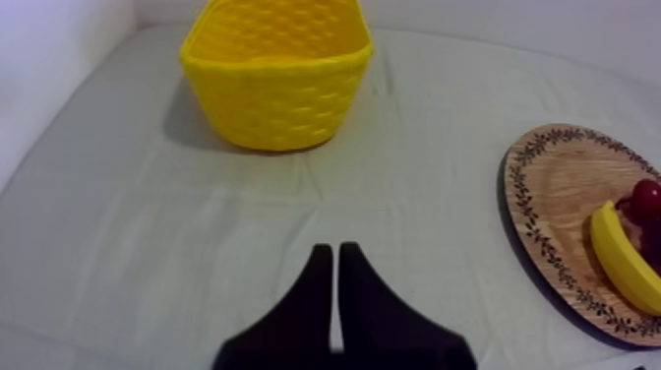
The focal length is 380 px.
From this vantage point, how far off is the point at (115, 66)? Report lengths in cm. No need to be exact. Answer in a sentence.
It's about 54cm away.
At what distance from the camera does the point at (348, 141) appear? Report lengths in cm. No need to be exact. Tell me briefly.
Approximately 43cm.
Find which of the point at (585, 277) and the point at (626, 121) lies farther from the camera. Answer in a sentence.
The point at (626, 121) is the farther one.
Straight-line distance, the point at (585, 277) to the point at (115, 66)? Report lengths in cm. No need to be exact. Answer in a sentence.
I get 72cm.
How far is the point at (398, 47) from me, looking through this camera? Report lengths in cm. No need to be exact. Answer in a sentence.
The point at (398, 47) sits about 61cm away.
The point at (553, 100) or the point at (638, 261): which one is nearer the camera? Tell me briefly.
the point at (638, 261)
